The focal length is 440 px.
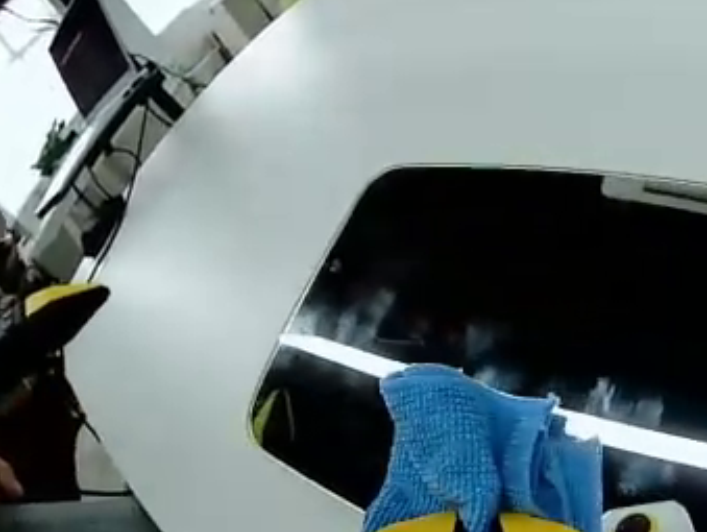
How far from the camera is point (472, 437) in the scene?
10.2 cm

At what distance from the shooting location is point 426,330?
0.562ft

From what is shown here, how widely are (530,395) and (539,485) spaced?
0.135 ft

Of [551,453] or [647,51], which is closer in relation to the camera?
[551,453]

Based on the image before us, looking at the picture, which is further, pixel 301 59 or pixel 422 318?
pixel 301 59

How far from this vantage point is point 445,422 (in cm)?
10.8

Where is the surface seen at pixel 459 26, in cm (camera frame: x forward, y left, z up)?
(33.7, -8.1, 21.3)

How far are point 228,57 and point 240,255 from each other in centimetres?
484.3

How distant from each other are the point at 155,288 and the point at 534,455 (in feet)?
1.120

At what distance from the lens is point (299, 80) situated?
0.448 meters

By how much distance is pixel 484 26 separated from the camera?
31.5 cm

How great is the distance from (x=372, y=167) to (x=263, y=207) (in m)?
0.092

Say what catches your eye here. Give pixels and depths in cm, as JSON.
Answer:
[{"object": "blue cloth", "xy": [472, 439], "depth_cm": 10.2}]

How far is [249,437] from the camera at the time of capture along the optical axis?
20.0 centimetres

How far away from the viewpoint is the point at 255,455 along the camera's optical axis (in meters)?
0.192

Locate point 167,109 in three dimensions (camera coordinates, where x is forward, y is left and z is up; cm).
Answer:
(90.6, 44.0, 36.2)

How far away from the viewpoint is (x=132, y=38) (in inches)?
145.47

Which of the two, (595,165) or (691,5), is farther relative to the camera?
(691,5)
